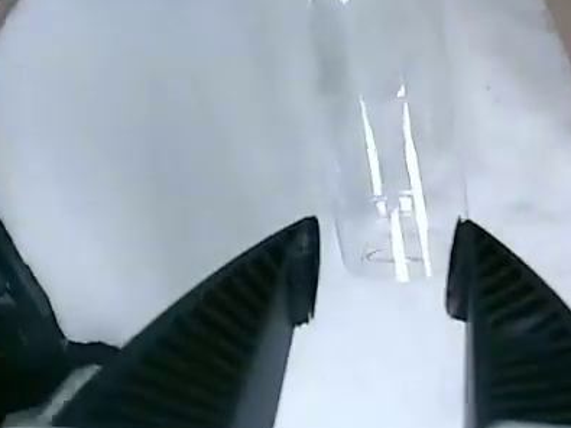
[request] distance from camera to the point at [304, 422]? Give it in metres. Answer in JSON.
[reply] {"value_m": 0.267}
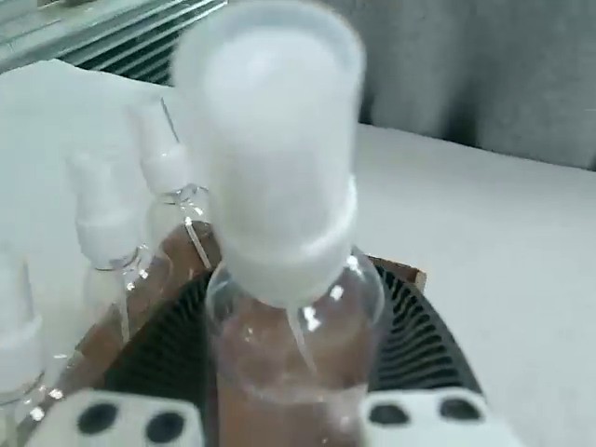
[request] distance from camera to the point at [168, 361]? Give it in metres. Answer in JSON.
[reply] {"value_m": 0.090}
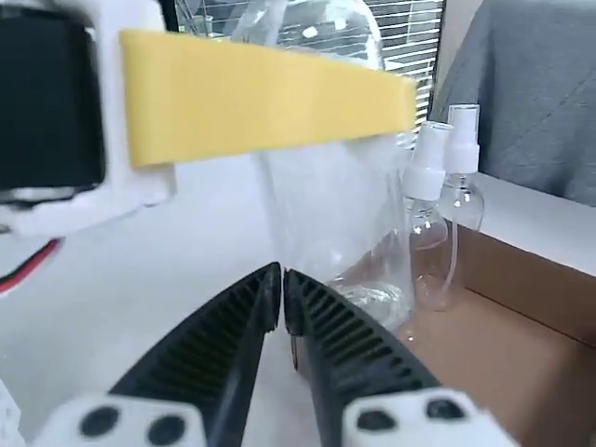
[request] distance from camera to the point at [529, 413]? Give it in metres. Answer in JSON.
[reply] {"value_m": 0.268}
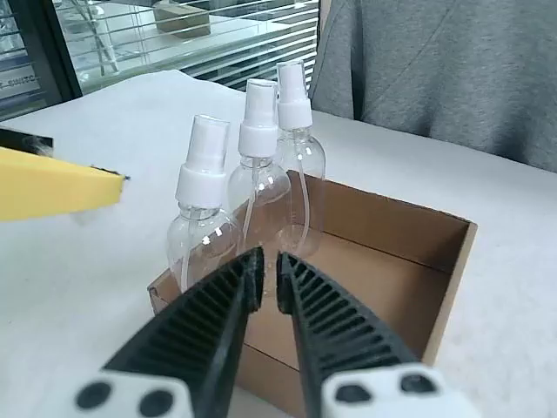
[request] distance from camera to the point at [204, 211]? Give it in metres. Answer in JSON.
[reply] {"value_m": 0.207}
